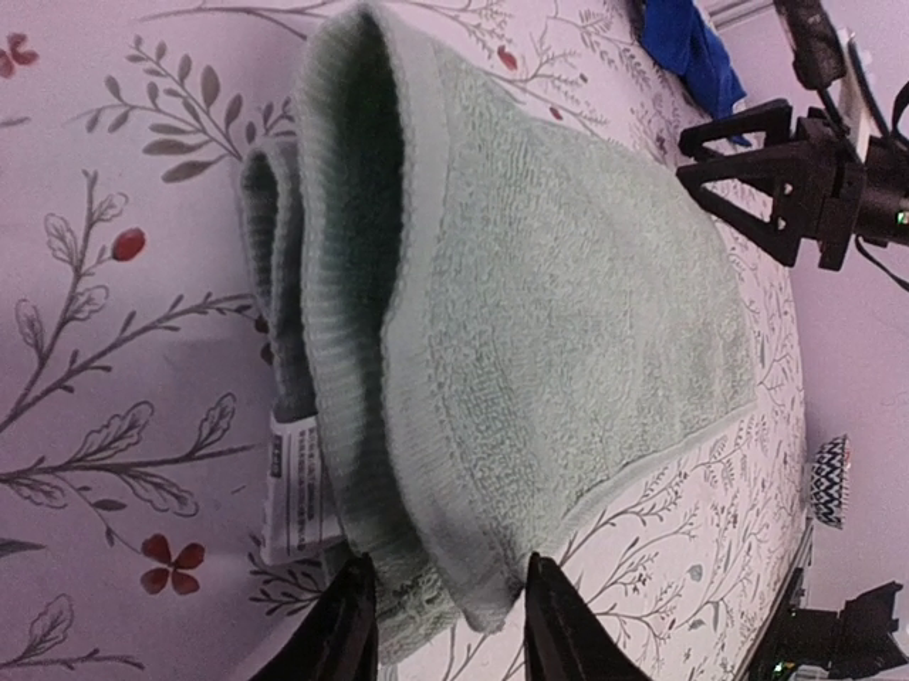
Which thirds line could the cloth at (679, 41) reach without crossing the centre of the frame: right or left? right
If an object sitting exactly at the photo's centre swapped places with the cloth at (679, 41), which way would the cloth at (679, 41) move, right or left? left
